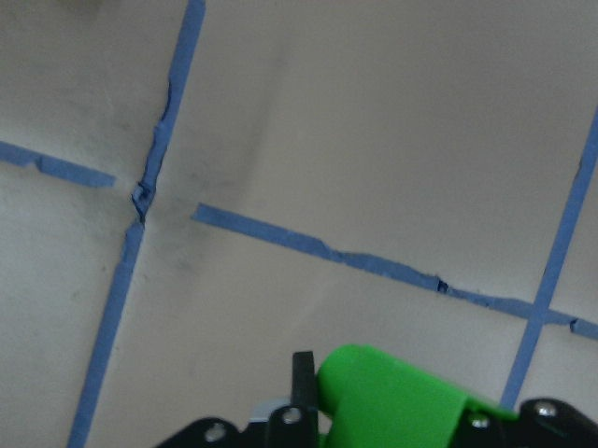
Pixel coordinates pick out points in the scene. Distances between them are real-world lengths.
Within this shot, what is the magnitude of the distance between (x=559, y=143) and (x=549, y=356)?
0.129 meters

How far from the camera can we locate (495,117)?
0.807 ft

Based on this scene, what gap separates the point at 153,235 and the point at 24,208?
0.071 m

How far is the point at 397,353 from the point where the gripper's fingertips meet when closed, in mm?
106

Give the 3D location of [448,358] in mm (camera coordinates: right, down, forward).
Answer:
(88, 80, 258)

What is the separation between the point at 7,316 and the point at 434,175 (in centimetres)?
25.3

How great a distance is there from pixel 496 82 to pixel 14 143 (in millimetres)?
268

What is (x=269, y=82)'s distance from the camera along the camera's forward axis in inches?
9.32

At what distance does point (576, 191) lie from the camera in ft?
0.839

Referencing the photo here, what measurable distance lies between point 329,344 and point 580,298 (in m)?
0.156

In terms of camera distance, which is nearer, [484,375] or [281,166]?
[281,166]

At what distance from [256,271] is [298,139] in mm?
78

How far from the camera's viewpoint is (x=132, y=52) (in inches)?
9.10

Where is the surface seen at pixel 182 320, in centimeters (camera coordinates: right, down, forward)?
(-6.7, 5.4, 24.6)

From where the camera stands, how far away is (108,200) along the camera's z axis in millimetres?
238

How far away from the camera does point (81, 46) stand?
22.9 cm

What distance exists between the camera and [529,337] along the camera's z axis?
0.264m

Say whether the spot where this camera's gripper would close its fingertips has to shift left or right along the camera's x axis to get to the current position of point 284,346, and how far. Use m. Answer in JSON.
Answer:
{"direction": "left", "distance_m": 0.021}

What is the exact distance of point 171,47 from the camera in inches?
9.13

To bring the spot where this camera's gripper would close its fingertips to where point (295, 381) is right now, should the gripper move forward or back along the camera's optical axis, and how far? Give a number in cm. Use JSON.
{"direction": "back", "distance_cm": 2.9}

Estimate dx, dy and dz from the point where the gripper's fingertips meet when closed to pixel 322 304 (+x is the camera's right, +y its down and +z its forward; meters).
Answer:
(0.001, -0.012, 0.089)

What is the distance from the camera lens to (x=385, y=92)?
241 millimetres

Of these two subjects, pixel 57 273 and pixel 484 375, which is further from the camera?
pixel 484 375

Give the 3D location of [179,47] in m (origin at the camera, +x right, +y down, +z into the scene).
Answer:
(-0.065, -0.096, 0.232)
